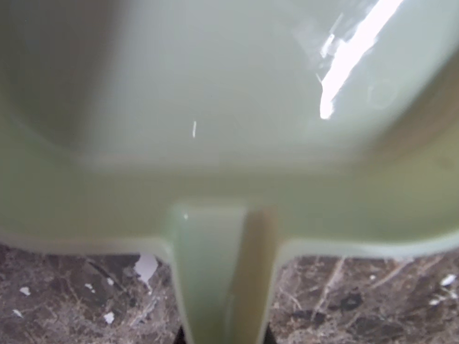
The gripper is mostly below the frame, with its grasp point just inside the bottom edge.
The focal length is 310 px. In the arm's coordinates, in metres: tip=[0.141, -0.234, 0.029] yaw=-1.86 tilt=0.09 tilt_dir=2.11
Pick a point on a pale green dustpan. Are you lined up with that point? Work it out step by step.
Pale green dustpan: pixel (222, 59)
Going straight down, the gripper lands at: (225, 278)
Error right in the picture ≈ 0.000 m
Error up in the picture ≈ 0.074 m
Picture right, in the arm's axes = (cos(yaw), sin(yaw)) = (cos(-1.86), sin(-1.86)) = (-0.285, -0.958)
Picture up, in the arm's axes = (-sin(yaw), cos(yaw)) = (0.958, -0.285)
Move = error right × picture right + error up × picture up = 0.000 × (-0.285, -0.958) + 0.074 × (0.958, -0.285) = (0.071, -0.021) m
New position = tip + move = (0.141, -0.234) + (0.071, -0.021) = (0.212, -0.255) m
Distance to move = √(0.071² + (-0.021)²) = 0.074 m
Lined up (within 0.02 m)? 0.074 ≥ 0.02, so no
